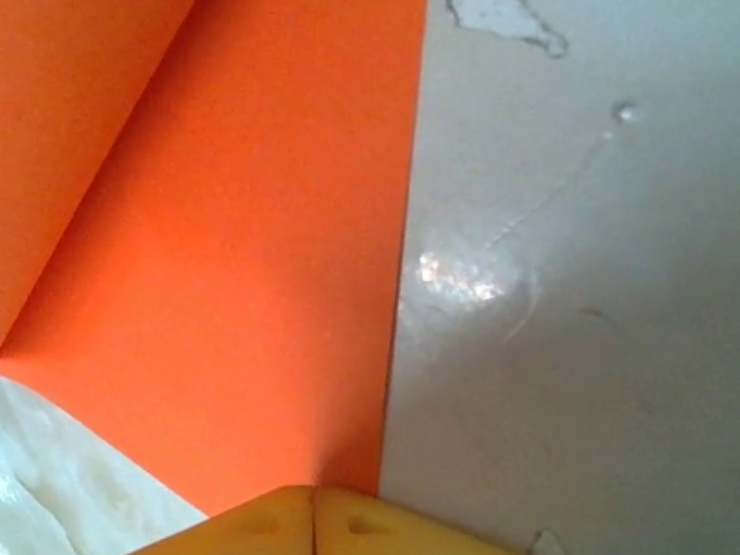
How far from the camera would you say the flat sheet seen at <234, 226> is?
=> 8.6 cm
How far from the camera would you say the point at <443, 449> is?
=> 7.9 cm
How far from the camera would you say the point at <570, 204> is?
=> 6.2 cm
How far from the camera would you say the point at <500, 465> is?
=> 7.5 cm
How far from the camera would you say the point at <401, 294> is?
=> 7.6 cm
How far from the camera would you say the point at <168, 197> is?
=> 9.1 cm
